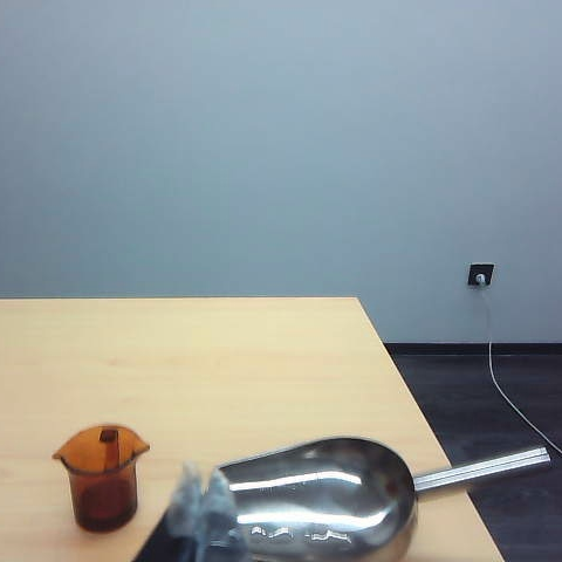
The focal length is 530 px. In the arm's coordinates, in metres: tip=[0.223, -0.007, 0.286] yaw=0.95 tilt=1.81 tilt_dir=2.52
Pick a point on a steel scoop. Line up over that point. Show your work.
Steel scoop: at (330, 500)
Spot straight below the gripper: below the picture
Error right in the picture ~ 0.067 m
Error up in the picture ~ 0.273 m
Picture right, in the arm's axes = (cos(yaw), sin(yaw)) = (cos(0.95), sin(0.95)) = (0.582, 0.813)
Picture up, in the arm's axes = (-sin(yaw), cos(yaw)) = (-0.813, 0.582)
Move = error right * picture right + error up * picture up = 0.067 * (0.582, 0.813) + 0.273 * (-0.813, 0.582) = (-0.183, 0.213) m
New position = tip + move = (0.223, -0.007) + (-0.183, 0.213) = (0.040, 0.206) m
Distance to move = sqrt((-0.183)**2 + 0.213**2) = 0.281 m
Already lined up (within 0.02 m)? 0.281 >= 0.02, so no
